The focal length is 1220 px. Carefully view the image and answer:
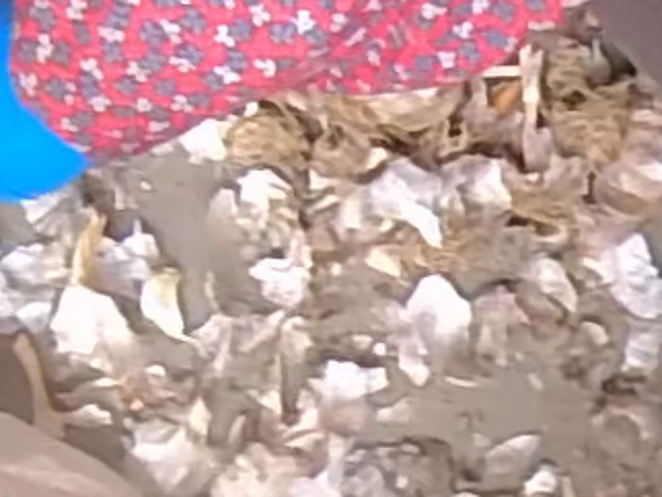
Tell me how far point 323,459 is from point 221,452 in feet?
0.139

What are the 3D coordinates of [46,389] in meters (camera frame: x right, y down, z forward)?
(-0.118, 0.058, 0.506)

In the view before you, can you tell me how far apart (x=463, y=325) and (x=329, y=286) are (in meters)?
0.059

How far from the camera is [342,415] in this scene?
0.505 m

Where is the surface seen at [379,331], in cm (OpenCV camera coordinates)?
(2.0, 3.5, 52.0)

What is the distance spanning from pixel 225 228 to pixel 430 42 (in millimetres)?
183

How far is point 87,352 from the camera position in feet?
1.663

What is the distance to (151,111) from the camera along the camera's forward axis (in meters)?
0.407

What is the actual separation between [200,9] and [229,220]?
0.549 feet

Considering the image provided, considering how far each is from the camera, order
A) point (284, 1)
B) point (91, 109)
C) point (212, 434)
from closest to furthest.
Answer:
1. point (284, 1)
2. point (91, 109)
3. point (212, 434)

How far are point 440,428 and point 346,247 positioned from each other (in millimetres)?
85

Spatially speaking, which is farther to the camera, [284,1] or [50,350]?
[50,350]

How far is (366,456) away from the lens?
0.502m

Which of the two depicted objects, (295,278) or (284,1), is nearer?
(284,1)

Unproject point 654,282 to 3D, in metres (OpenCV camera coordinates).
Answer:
(0.136, 0.014, 0.519)

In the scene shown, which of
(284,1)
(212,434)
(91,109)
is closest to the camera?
(284,1)

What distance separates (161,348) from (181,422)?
34 millimetres

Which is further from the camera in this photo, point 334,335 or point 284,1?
point 334,335

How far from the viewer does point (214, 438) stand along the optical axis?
504mm

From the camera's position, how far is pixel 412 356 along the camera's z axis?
0.518 m

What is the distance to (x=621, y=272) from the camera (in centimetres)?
52.0

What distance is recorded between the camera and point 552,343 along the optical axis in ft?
1.702

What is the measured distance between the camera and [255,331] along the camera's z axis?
51.5cm
